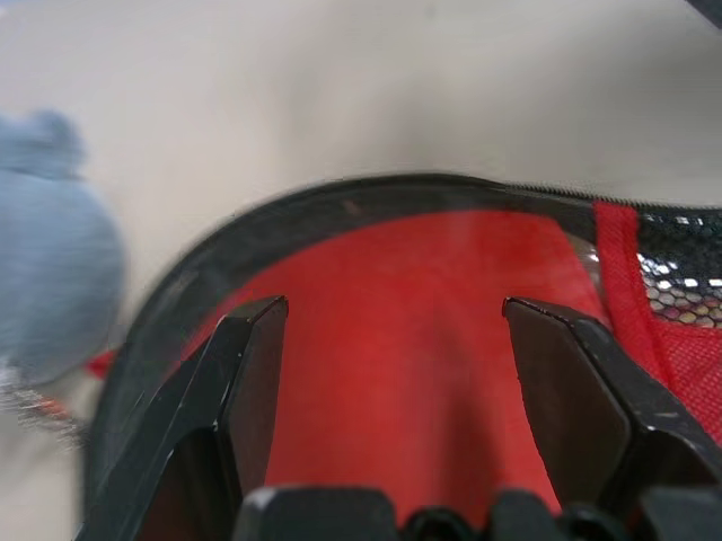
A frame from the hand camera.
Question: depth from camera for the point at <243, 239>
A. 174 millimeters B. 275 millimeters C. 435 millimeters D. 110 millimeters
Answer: A. 174 millimeters

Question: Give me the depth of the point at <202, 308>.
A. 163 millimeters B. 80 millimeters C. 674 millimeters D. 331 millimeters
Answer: A. 163 millimeters

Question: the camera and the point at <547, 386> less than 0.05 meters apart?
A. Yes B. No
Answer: B. No

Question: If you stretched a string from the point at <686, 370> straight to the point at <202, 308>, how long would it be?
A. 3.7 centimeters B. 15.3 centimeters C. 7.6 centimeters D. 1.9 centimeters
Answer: B. 15.3 centimeters

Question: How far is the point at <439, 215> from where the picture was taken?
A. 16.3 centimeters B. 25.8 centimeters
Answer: A. 16.3 centimeters

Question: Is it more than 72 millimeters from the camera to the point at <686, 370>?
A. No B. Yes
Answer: B. Yes

